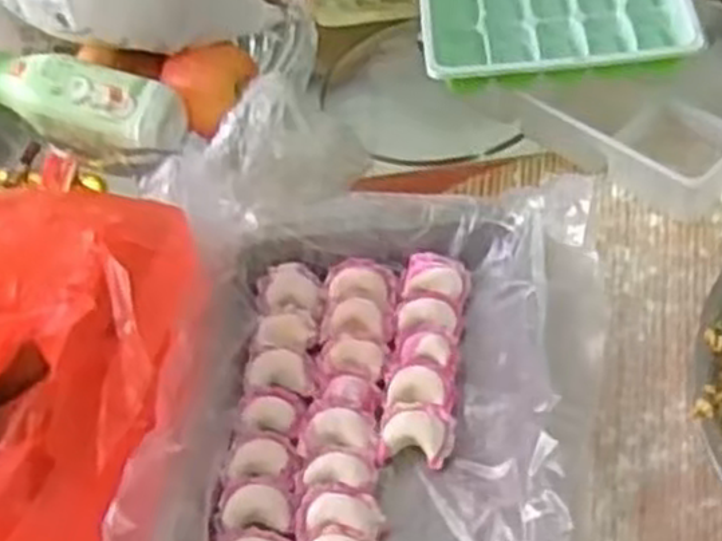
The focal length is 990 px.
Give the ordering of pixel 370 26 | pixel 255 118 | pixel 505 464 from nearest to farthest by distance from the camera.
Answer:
1. pixel 505 464
2. pixel 255 118
3. pixel 370 26

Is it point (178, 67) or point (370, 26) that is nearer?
point (178, 67)

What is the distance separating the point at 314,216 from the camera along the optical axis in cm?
68.7

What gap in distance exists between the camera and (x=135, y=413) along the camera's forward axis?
0.566m

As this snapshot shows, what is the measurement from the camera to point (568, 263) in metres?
0.602

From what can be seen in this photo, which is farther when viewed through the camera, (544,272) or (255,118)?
(255,118)

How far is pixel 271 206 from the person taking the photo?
0.702 m

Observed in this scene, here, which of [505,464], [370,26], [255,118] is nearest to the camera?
[505,464]

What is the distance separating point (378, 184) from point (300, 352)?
0.518ft

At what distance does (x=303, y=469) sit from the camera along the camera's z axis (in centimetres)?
58.1

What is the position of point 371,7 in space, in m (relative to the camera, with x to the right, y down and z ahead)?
(0.015, -0.231, 0.917)

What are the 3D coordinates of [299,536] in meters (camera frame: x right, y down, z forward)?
(-0.032, 0.147, 0.549)

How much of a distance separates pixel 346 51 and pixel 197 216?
11.12 inches

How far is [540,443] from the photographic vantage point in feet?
1.687

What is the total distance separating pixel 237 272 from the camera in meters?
0.668

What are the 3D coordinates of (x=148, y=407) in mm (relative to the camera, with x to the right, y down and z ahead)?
(-115, 78, 575)

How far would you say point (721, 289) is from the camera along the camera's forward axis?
495 millimetres

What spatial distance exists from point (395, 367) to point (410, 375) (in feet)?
0.044

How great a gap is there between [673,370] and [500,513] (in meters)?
0.159

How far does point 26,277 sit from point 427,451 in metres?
0.240

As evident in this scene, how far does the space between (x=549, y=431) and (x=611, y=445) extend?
0.072 m

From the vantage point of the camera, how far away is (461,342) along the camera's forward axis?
2.105 ft
